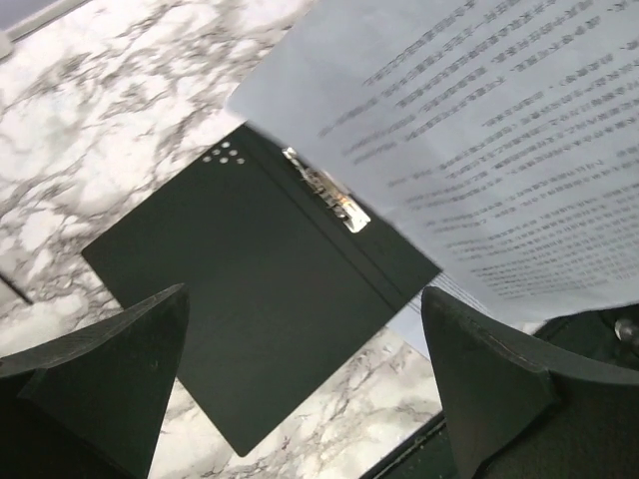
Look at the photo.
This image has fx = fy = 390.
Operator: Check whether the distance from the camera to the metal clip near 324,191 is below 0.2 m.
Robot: No
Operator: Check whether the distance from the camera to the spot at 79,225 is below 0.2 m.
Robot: No
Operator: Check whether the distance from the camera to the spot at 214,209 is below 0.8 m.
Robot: Yes
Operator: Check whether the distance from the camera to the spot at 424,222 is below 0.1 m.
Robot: No
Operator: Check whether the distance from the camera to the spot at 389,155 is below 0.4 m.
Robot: Yes
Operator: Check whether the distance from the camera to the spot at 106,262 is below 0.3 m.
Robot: No
